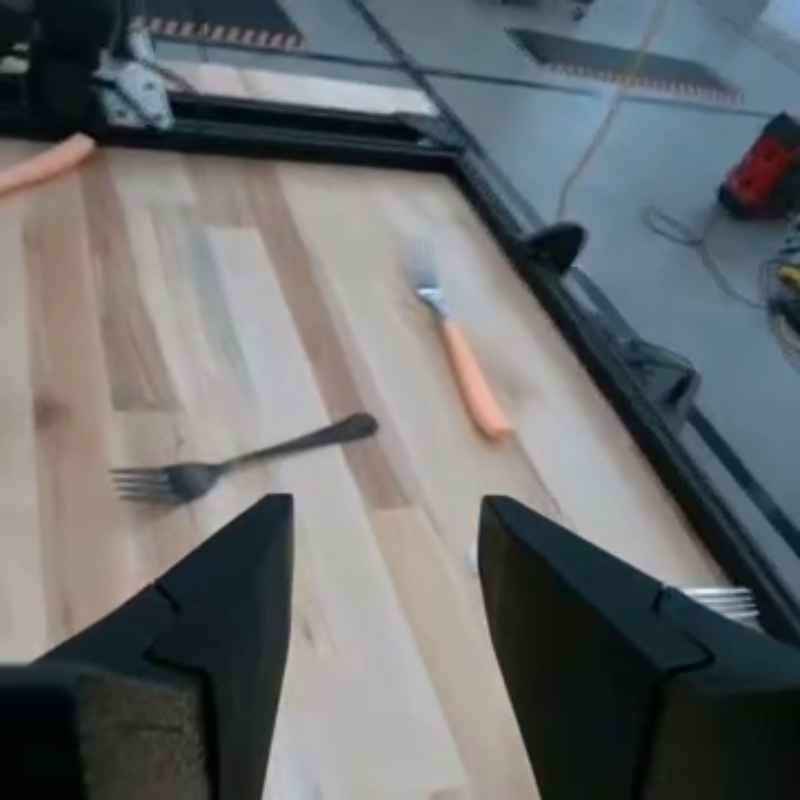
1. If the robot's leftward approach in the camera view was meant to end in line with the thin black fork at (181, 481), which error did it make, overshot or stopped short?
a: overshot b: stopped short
b
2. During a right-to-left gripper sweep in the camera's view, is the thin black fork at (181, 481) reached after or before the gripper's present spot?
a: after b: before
a
